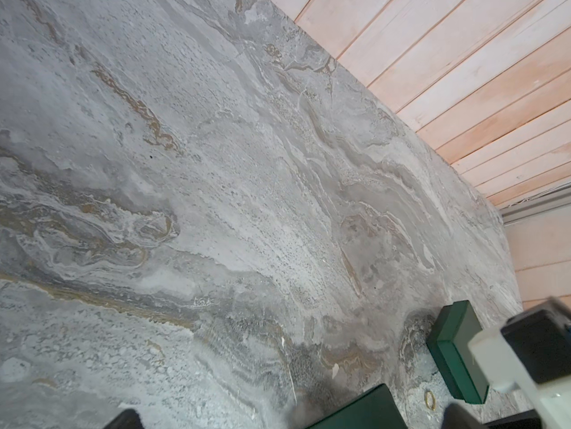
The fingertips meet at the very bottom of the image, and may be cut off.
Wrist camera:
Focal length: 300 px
Q1. Determine the axial distance between the fingertips and the green box @ column 456, row 326. Measure in millimeters.
A1. 218 millimeters

Q2. Determine the left-right offset of the green box @ column 456, row 326 from the fingertips. Measure in millimeters.
A2. Right: 196 millimeters

